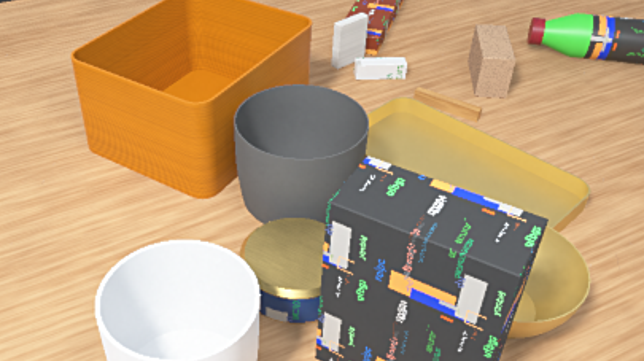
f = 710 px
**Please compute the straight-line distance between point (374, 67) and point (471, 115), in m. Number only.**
0.12

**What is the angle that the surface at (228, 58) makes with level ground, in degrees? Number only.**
90

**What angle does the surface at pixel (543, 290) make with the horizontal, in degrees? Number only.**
49

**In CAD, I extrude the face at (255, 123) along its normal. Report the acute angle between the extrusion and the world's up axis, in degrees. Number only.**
88

